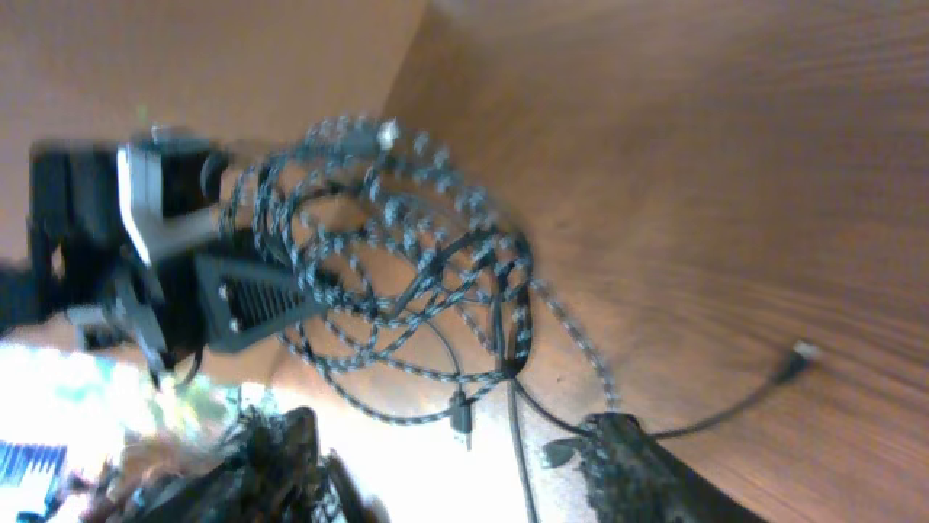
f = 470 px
1. Please say distance from gripper finger tip until the small plug at (462,436). Answer in centimetres.
36.4
